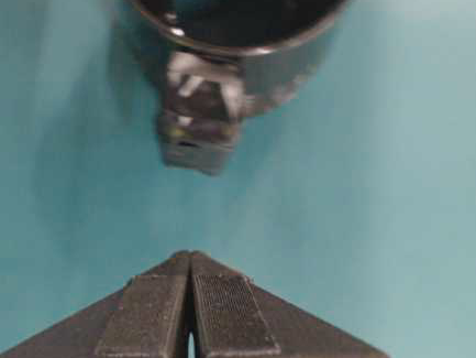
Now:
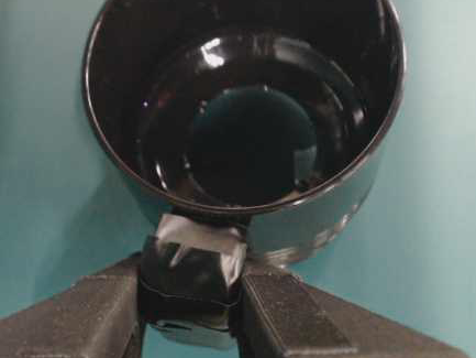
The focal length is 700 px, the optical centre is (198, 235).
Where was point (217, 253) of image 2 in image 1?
moved
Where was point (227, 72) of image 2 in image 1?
out of view
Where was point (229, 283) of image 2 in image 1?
moved
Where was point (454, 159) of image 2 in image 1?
out of view
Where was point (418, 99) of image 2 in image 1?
out of view
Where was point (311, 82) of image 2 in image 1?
out of view
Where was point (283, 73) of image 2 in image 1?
out of view
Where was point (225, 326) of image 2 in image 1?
moved
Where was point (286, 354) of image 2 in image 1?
on the gripper
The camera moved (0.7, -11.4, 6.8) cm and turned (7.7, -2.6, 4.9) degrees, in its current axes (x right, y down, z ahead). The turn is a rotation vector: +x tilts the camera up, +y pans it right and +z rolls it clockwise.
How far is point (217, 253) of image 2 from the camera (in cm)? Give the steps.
Match in image 1: it moved, so can't triangulate
Depth by eye ≈ 13.0 cm
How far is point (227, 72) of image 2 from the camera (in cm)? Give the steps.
Match in image 1: out of view, so can't triangulate
Depth by eye ≈ 19.3 cm
